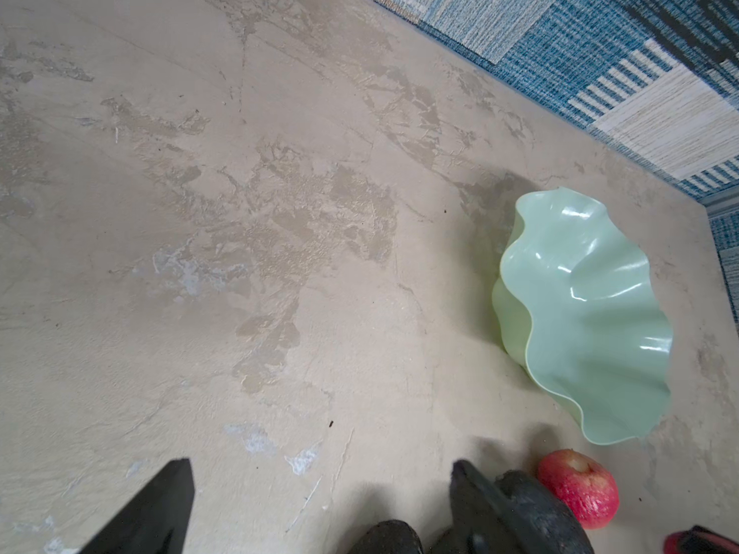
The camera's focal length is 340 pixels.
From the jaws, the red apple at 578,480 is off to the right as seen in the photo.
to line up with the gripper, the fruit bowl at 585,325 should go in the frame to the left.
